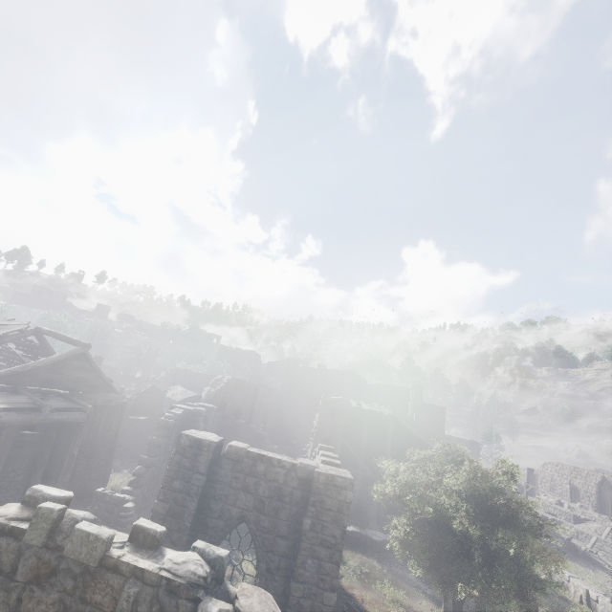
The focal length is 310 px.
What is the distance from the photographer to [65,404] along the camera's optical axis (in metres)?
15.7

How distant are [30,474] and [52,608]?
1676 centimetres

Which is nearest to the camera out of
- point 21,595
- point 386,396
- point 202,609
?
point 202,609

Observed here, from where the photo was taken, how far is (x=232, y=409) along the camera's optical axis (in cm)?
3169

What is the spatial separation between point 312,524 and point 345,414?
2040 cm

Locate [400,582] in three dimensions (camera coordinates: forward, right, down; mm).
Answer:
(18344, 5646, 16595)

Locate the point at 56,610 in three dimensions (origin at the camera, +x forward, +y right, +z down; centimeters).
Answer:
(391, -318, 389)

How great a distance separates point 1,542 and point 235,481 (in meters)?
6.68

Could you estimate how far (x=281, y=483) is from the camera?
396 inches

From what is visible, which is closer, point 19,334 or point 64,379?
point 64,379

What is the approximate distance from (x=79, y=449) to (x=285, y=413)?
29821 mm

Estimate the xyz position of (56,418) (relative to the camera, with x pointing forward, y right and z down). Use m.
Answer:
(14.72, -11.98, 5.40)

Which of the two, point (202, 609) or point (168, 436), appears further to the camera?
point (168, 436)

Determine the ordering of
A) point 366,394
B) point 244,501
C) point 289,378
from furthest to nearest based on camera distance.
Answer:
point 289,378 > point 366,394 > point 244,501

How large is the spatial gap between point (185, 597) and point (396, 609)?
17.4 meters

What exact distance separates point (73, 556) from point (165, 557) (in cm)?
118

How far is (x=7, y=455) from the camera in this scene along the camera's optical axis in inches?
570

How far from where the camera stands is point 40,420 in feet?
46.0

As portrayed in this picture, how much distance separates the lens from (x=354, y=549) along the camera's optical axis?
20.9 meters

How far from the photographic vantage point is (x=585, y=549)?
29016mm

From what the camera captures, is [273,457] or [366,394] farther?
[366,394]

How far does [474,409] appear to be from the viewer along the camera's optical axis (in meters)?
73.7

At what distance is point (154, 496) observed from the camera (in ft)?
59.4
